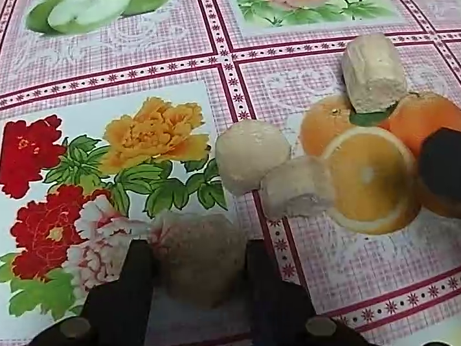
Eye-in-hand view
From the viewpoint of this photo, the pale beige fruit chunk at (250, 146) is 13.5 cm away.
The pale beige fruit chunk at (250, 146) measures 2.6 cm across.
